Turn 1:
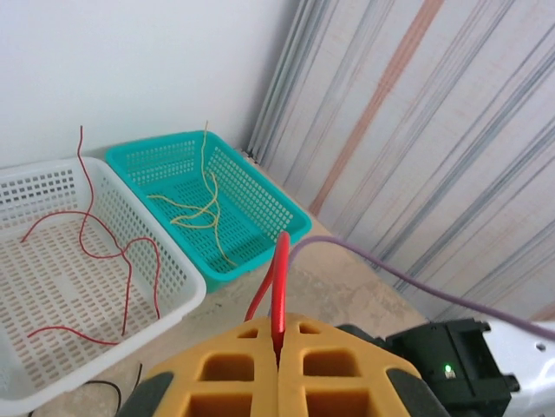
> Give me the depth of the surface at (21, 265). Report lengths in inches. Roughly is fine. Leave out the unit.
20
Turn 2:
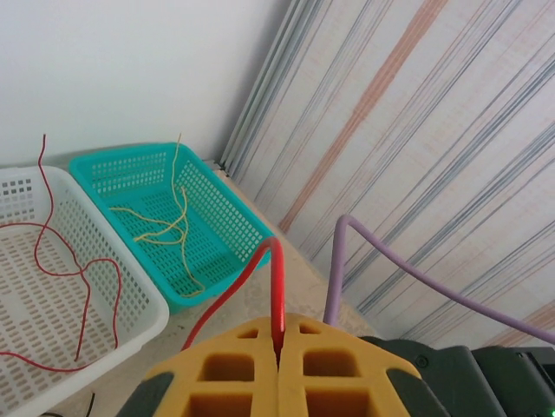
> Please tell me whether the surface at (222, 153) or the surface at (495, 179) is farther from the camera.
surface at (222, 153)
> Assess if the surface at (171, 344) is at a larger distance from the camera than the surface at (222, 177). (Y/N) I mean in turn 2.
N
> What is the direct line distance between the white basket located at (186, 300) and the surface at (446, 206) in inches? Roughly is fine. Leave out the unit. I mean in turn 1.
22
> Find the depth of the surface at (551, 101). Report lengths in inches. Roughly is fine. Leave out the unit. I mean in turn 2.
21
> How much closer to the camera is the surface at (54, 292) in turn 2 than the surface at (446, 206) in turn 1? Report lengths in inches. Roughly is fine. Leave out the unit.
8
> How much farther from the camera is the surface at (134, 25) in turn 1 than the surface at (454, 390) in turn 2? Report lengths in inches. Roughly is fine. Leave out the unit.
17
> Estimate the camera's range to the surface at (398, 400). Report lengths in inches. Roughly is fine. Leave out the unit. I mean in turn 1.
2
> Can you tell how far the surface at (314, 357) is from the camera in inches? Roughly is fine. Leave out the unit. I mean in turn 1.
3
